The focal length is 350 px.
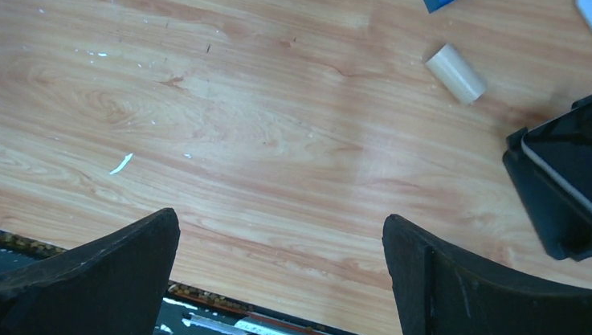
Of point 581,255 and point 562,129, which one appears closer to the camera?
point 562,129

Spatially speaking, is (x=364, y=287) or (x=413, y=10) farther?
(x=364, y=287)

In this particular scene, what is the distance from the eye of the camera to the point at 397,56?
30.5 centimetres

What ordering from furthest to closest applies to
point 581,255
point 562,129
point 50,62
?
point 50,62, point 581,255, point 562,129

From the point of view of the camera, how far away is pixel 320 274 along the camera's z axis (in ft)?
1.135

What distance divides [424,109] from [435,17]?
7.8 cm

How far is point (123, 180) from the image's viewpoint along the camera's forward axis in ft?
1.143

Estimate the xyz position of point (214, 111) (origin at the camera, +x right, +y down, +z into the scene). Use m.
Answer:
(-0.077, -0.053, 0.328)

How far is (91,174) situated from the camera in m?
0.351

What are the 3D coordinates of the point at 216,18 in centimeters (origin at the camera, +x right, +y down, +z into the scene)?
(-7.2, -13.4, 31.3)

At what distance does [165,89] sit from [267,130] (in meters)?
0.105

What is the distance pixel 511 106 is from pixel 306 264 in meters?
0.238

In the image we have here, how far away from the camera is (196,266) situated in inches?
14.07

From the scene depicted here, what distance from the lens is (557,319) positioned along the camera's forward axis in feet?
0.160

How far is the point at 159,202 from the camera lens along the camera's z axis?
349 mm

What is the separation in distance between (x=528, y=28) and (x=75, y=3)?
15.99 inches

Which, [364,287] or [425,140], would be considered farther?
[364,287]

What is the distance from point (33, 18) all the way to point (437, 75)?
379 millimetres

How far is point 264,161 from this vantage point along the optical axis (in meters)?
0.332

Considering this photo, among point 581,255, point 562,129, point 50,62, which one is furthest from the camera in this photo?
point 50,62

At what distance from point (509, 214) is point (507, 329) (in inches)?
12.01

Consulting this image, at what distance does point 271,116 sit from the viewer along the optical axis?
32.4cm

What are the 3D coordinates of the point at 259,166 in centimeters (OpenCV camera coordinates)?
(-3.6, -0.1, 33.3)
